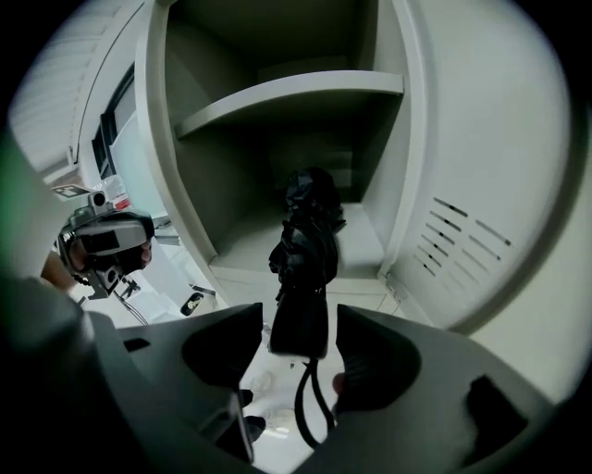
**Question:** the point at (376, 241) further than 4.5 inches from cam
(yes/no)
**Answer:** Yes.

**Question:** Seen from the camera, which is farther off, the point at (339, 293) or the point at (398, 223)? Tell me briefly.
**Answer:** The point at (339, 293) is more distant.

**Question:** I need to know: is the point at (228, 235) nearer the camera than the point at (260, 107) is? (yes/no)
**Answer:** No.

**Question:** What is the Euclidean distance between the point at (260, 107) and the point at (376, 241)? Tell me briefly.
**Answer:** Estimated: 10.0 inches.

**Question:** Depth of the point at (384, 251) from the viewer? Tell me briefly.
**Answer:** About 7.1 inches.

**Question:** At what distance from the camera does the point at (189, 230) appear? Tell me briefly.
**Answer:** Close to 6.4 inches.

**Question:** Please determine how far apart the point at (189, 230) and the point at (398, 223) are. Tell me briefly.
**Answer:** Estimated: 9.5 inches.

